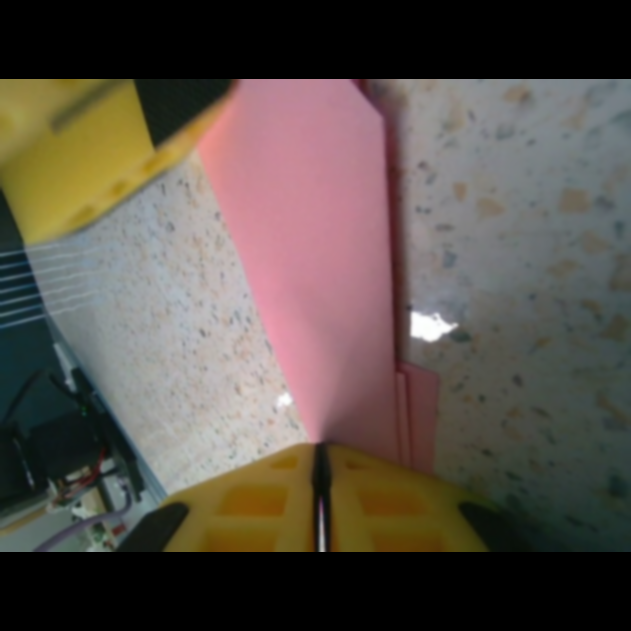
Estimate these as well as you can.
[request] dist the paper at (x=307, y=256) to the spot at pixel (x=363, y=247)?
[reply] roughly 15 millimeters
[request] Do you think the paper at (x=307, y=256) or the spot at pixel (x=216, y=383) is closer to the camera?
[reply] the paper at (x=307, y=256)
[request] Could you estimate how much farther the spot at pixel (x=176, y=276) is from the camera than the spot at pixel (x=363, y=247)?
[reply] roughly 71 millimeters
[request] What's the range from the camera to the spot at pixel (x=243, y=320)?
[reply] roughly 109 millimeters
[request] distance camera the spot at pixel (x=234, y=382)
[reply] roughly 128 millimeters
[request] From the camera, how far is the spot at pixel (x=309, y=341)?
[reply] roughly 86 millimeters
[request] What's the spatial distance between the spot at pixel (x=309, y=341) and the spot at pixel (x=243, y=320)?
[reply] roughly 30 millimeters
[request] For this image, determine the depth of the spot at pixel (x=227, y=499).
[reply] roughly 67 millimeters
